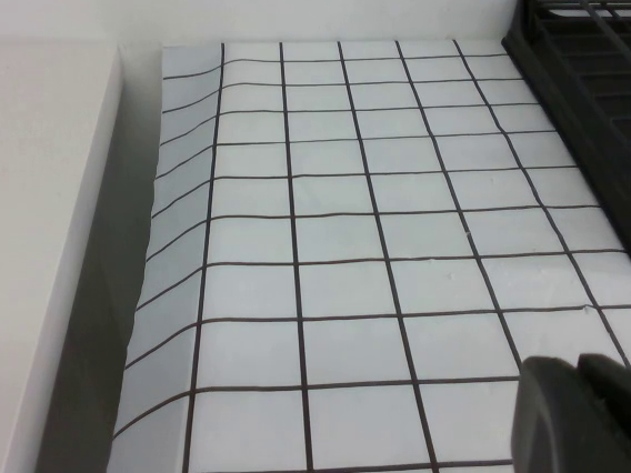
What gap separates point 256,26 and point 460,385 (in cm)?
34.8

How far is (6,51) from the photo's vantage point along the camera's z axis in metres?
0.528

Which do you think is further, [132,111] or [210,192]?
[132,111]

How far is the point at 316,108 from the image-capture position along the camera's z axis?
0.494 m

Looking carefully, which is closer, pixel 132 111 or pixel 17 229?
pixel 17 229

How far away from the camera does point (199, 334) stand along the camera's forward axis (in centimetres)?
33.9

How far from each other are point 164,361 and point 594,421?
0.266 m

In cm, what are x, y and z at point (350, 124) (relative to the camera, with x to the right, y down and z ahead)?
(2.5, -8.0, 48.1)

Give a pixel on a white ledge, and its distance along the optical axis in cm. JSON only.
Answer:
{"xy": [22, 239], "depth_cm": 36.8}

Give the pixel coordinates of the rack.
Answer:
(610,128)

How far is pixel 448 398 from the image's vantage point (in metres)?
0.314

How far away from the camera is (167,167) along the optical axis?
1.501ft

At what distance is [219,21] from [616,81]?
0.310 m

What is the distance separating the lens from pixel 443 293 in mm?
362

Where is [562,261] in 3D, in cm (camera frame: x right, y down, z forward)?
(14.0, 1.4, 38.8)

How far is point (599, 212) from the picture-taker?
0.422 metres

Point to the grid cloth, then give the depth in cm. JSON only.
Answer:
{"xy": [344, 271], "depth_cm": 37.1}

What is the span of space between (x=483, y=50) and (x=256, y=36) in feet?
0.633

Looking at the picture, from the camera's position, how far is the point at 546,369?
0.345 feet
